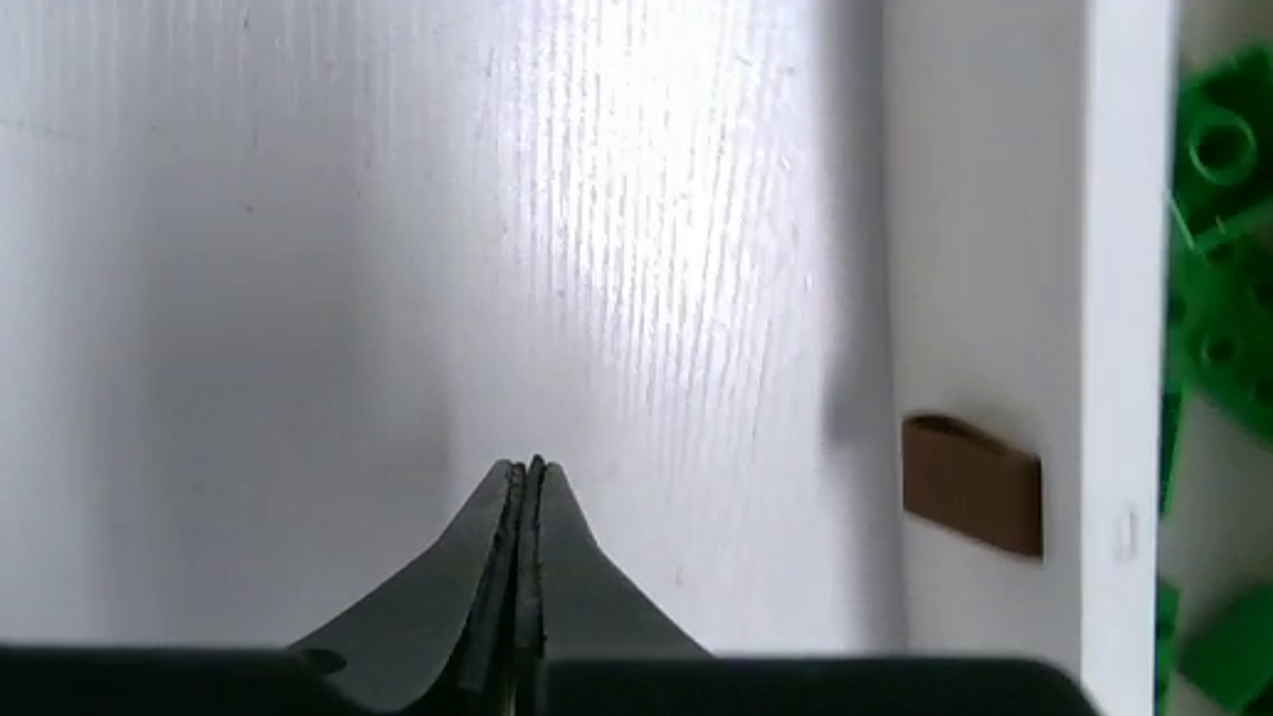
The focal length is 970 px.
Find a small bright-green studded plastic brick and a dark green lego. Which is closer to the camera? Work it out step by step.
Small bright-green studded plastic brick: pixel (1249, 164), depth ~ 20.4 cm
Dark green lego: pixel (1271, 660), depth ~ 22.6 cm
Depths: 20.4 < 22.6
Closer: small bright-green studded plastic brick
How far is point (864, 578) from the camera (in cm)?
24.3
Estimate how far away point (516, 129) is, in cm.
21.1
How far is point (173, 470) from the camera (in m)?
0.221
